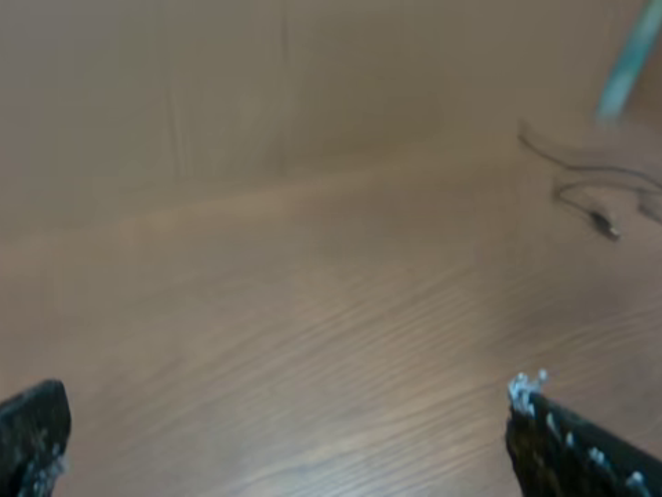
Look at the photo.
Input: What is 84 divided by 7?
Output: 84 divided by 7 is 12.
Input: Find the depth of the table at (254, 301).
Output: ~0.43 meters
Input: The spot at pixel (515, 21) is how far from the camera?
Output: ~0.70 meters
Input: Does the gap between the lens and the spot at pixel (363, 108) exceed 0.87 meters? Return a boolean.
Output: false
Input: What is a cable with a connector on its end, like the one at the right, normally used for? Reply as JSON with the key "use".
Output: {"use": "carrying power or data between devices"}
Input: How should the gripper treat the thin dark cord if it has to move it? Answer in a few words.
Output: Grip gently, without yanking or kinking.
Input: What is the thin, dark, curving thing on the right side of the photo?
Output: It looks like a cable or wire.
